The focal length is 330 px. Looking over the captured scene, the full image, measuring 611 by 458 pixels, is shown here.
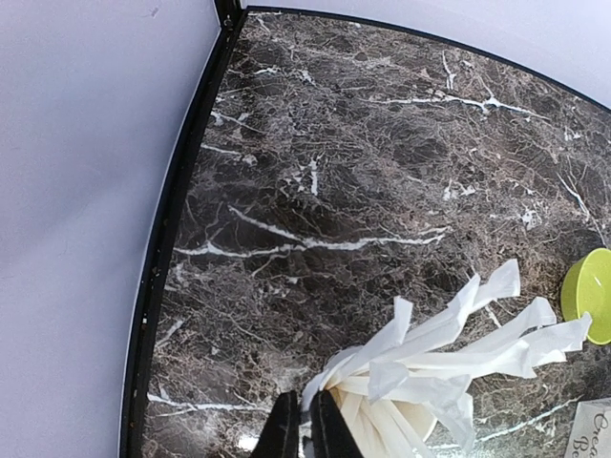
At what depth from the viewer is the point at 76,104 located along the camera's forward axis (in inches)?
8.04

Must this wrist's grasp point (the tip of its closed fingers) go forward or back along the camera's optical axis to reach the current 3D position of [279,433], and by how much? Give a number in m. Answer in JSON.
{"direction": "back", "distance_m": 0.025}

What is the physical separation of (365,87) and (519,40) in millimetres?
276

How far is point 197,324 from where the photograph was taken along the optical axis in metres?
0.307

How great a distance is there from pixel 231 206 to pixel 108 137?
0.143 meters

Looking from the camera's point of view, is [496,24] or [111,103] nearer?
[111,103]

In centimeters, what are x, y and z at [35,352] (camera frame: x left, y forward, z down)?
(20.6, 18.8, 9.6)

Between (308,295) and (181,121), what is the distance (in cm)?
26.6

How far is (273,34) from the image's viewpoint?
385mm

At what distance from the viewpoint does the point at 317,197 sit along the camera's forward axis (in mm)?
335

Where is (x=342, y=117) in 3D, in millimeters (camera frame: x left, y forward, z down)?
(-51, 355, -127)

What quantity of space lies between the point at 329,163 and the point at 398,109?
0.371ft

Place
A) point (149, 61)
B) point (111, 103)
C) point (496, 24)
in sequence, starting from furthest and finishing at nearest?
1. point (496, 24)
2. point (149, 61)
3. point (111, 103)

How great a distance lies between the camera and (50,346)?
0.673ft

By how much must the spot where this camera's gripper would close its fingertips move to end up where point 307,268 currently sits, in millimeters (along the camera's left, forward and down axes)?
(-8, 227, -17)

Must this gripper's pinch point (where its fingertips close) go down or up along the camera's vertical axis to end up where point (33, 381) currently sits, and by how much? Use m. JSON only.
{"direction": "down", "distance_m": 0.066}

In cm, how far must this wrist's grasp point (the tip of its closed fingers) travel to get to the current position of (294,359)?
21.9

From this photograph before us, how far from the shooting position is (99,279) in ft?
0.907

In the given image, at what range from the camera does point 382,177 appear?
13.34 inches

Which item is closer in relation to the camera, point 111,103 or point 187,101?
point 111,103

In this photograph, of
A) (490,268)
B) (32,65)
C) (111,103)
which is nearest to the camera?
(32,65)

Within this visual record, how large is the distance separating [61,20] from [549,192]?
0.535 meters

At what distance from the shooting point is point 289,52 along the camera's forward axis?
0.377 meters

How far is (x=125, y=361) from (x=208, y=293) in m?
0.151

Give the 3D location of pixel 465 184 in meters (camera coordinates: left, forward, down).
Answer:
(-0.191, 0.337, -0.052)

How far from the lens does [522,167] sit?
343mm

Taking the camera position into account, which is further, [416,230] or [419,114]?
[419,114]
